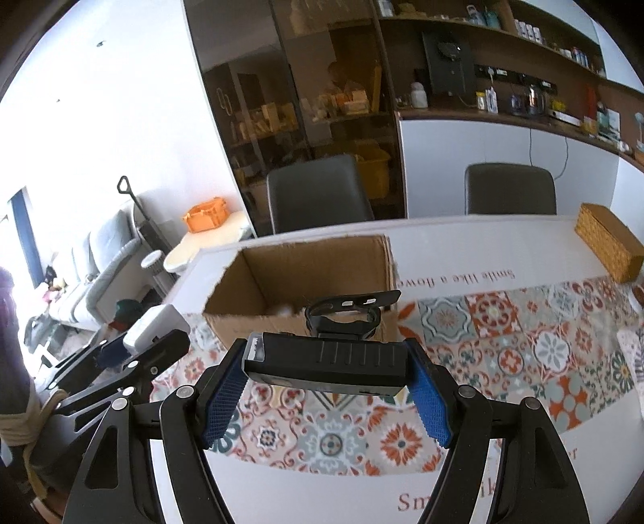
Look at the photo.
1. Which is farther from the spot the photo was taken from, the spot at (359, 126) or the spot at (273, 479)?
the spot at (359, 126)
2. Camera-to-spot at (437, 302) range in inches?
16.2 inches
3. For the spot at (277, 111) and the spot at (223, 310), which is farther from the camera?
the spot at (277, 111)
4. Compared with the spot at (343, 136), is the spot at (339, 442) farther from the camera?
no
